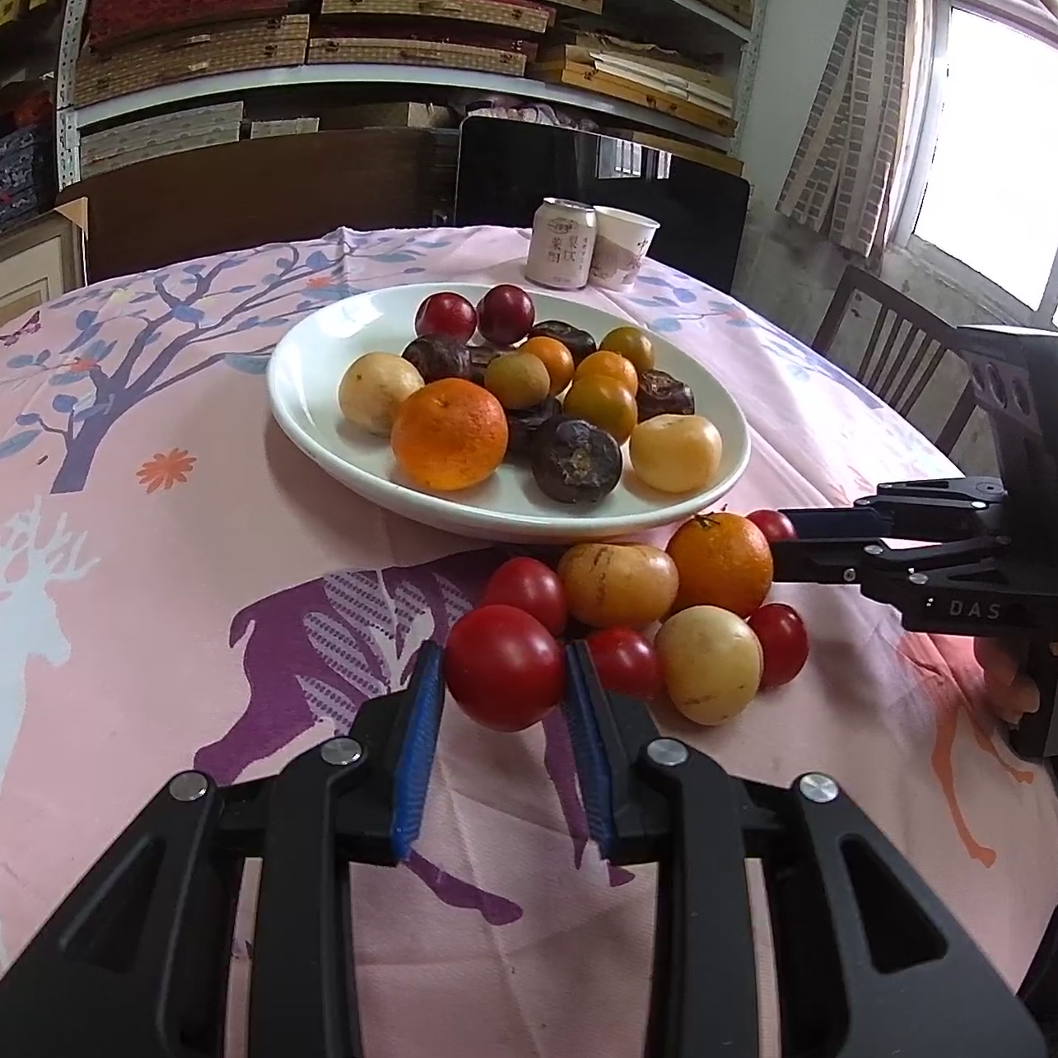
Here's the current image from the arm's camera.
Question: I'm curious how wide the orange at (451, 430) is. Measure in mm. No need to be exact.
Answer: 46 millimeters

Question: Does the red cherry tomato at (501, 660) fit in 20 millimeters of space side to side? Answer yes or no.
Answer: No

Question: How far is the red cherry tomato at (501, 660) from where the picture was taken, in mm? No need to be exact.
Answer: 111 millimeters

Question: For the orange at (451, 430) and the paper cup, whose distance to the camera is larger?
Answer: The paper cup

